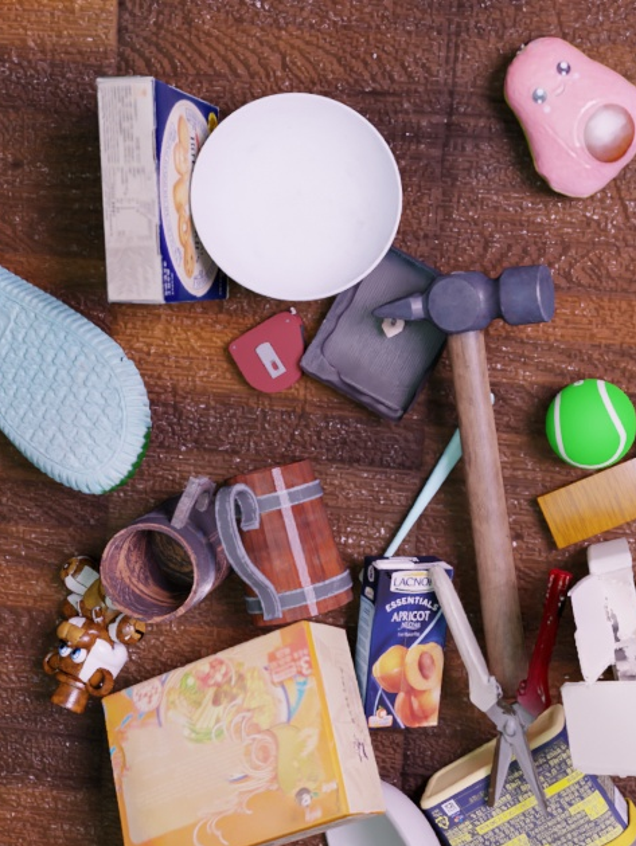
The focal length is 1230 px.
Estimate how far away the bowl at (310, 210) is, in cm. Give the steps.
Edge pixels: (190, 197), (403, 197)
Physical span ≈ 15.2 cm
Span in pixels = 403 − 190 = 213 px
Depth = focal length × physical span / span in pixels = 1230 × 15.2 / 213 = 87.8 cm
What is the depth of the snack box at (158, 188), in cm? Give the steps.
Edge pixels: (153, 77), (164, 304)
Physical span ≈ 15.9 cm
Span in pixels = √((164 − 153)² + (304 − 77)²) = 227 px
Depth = focal length × physical span / span in pixels = 1230 × 15.9 / 227 = 86.2 cm
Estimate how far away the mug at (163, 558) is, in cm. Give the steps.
Edge pixels: (99, 573), (215, 487)
Physical span ≈ 10.9 cm
Span in pixels = √((215 − 99)² + (573 − 487)²) = 144 px
Depth = focal length × physical span / span in pixels = 1230 × 10.9 / 144 = 93.1 cm
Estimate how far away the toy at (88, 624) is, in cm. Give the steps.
Edge pixels: (93, 560), (65, 708)
Physical span ≈ 11.9 cm
Span in pixels = √((93 − 65)² + (708 − 560)²) = 151 px
Depth = focal length × physical span / span in pixels = 1230 × 11.9 / 151 = 96.9 cm
